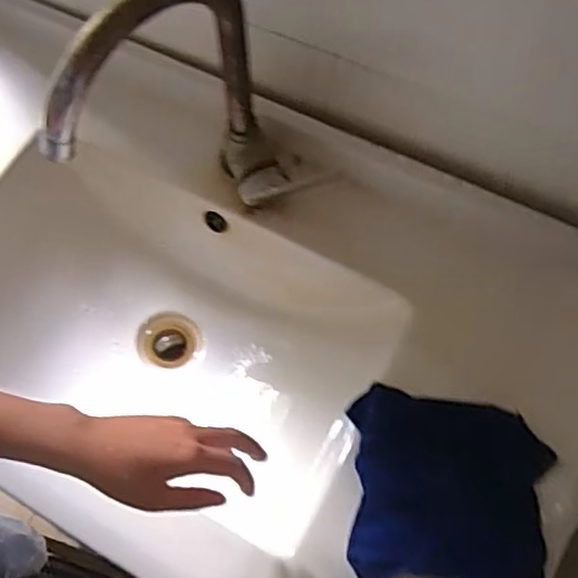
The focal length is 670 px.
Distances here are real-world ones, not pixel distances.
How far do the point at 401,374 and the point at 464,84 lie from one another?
25.7 centimetres

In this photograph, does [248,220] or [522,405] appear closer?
[522,405]

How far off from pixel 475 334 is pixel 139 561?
0.36 metres

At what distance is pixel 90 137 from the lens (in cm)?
71.8

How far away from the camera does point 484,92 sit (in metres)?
0.61

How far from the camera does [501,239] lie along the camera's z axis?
669mm

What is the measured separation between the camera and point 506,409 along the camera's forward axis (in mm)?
610

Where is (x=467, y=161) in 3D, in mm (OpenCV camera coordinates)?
(161, -117, 671)

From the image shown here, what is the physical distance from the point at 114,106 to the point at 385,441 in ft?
1.45

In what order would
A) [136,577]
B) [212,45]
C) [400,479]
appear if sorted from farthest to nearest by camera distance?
1. [212,45]
2. [400,479]
3. [136,577]

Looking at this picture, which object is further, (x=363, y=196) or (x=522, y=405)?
(x=363, y=196)

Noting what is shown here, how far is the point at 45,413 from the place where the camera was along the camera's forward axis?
411mm

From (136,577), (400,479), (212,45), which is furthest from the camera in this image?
(212,45)

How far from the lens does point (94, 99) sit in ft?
2.35

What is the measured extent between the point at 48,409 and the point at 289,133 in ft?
1.34

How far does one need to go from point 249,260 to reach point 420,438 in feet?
0.89

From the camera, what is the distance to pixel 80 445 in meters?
0.40

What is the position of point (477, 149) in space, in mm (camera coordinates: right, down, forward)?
(166, -124, 656)

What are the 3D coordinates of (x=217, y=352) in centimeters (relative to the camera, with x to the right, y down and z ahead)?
(-8.5, 7.5, 76.5)

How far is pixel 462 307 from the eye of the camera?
652 millimetres

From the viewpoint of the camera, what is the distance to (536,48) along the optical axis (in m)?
0.56

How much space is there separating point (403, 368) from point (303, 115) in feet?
0.90

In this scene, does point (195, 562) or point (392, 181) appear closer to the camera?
point (195, 562)
